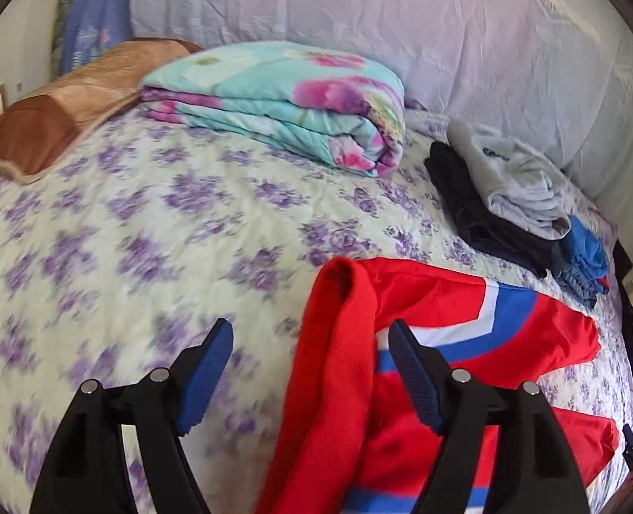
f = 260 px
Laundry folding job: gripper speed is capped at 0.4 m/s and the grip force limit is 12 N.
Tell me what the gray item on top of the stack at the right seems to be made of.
Soft fabric
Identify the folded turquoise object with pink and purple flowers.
It is a folded blanket or quilt.
Estimate depth: the flowered bedspread located at column 143, row 232. No need to be exact.
Roughly 0.20 meters.
What's the distance from my viewpoint to the folded floral quilt located at column 280, row 104? No need to be exact.
Roughly 0.32 meters.
What's the depth of the spot located at column 335, row 360 in this frame? No need to be exact.
Roughly 0.15 meters.
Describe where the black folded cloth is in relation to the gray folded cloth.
The black folded cloth is under the gray folded cloth.
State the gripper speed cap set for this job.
The gripper speed is capped at 0.4 m/s.
